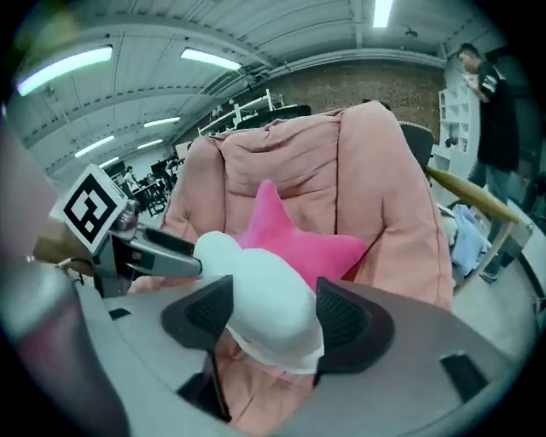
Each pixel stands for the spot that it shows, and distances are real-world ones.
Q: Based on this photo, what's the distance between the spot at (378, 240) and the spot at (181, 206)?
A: 47.8 cm
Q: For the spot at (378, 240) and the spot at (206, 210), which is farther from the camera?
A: The spot at (206, 210)
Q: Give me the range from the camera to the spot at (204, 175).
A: 36.9 cm
